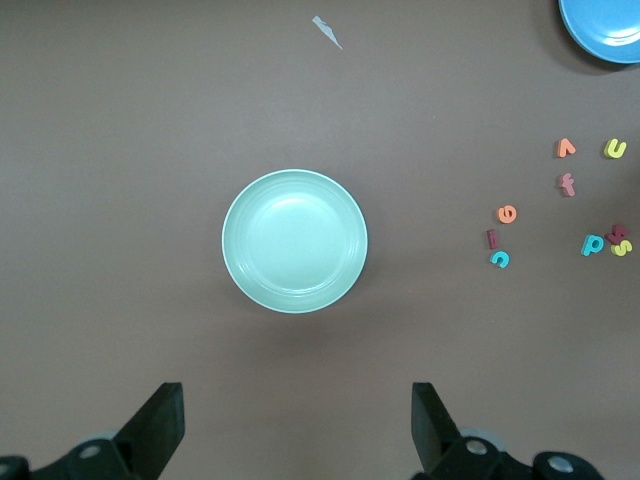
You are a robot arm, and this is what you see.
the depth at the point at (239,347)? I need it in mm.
572
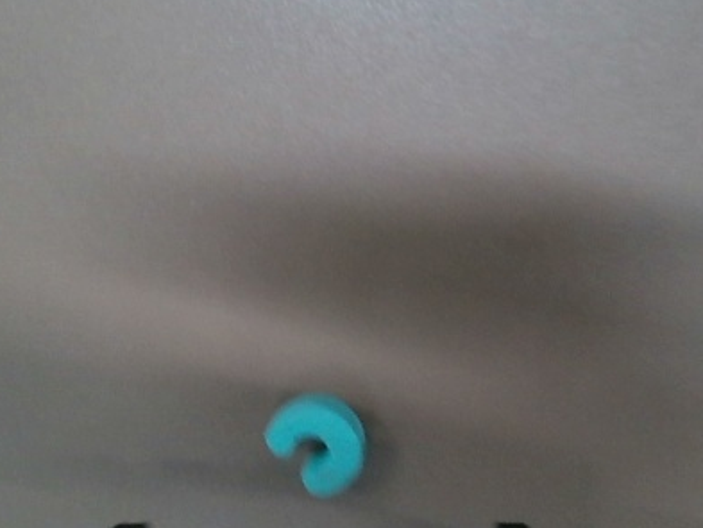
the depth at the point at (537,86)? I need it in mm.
154
